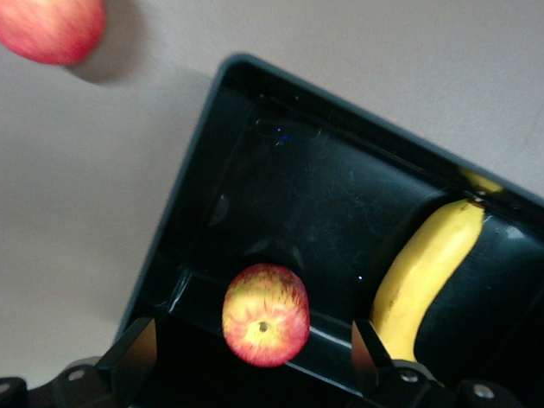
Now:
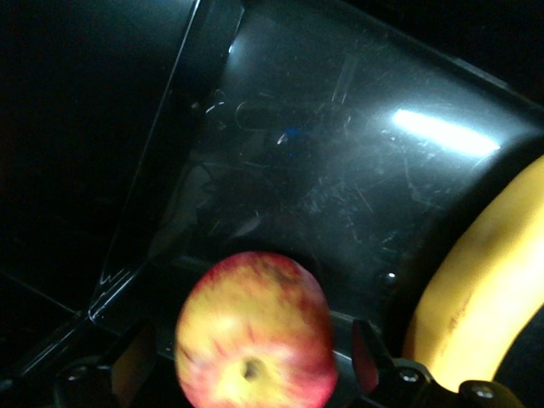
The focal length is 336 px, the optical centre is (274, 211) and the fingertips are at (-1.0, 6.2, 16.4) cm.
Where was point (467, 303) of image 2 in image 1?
[398, 291]
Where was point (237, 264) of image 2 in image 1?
[258, 270]
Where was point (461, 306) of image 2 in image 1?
[395, 293]
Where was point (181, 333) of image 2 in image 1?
[227, 305]
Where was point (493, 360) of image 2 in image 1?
[413, 326]
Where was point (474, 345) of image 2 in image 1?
[402, 316]
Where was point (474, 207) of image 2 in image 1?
[406, 235]
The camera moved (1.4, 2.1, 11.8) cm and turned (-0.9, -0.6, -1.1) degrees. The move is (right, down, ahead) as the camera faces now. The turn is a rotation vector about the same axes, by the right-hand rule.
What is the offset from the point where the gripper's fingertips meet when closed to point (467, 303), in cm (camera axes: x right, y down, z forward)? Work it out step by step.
In image 1: (398, 291)
Lens distortion: small
With the camera's turn undone = (398, 291) rotated by (0.9, 0.6, 1.1) degrees = (400, 288)
Shift in x = 400 - 467 = -67 px
Pixels from centre = 400 - 274 = 126 px
Depth = (focal length * move right - pixels from centre * move ahead) / shift = (336 * 1.4 - 126 * 11.8) / (-67) = (470.4 - 1486.8) / (-67) = -1016.4 / (-67) = 15.2 cm
Right of the camera = (x - centre x) * depth / focal length = (467 - 274) * 15.2 / 336 = 8.7 cm
Down from the camera = (y - centre y) * depth / focal length = (303 - 211) * 15.2 / 336 = 4.2 cm
Offset = (right, down, depth) - fingertips = (8.7, 4.2, 15.2) - (-1.0, 6.2, 16.4) = (9.7, -2.0, -1.2) cm
Would the fingertips close on that exact spot? no
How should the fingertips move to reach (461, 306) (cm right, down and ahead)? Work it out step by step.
In image 1: (395, 293)
Lens distortion: small
With the camera's turn undone = (395, 293) rotated by (0.9, 0.6, 1.1) degrees = (397, 290)
Shift in x = 397 - 461 = -64 px
Pixels from centre = 397 - 274 = 123 px
Depth = (focal length * move right - pixels from centre * move ahead) / shift = (336 * 1.4 - 123 * 11.8) / (-64) = (470.4 - 1451.4) / (-64) = -981 / (-64) = 15.3 cm
Right of the camera = (x - centre x) * depth / focal length = (461 - 274) * 15.3 / 336 = 8.5 cm
Down from the camera = (y - centre y) * depth / focal length = (306 - 211) * 15.3 / 336 = 4.3 cm
Offset = (right, down, depth) - fingertips = (8.5, 4.3, 15.3) - (-1.0, 6.2, 16.4) = (9.5, -1.9, -1.1) cm
Would the fingertips close on that exact spot? no
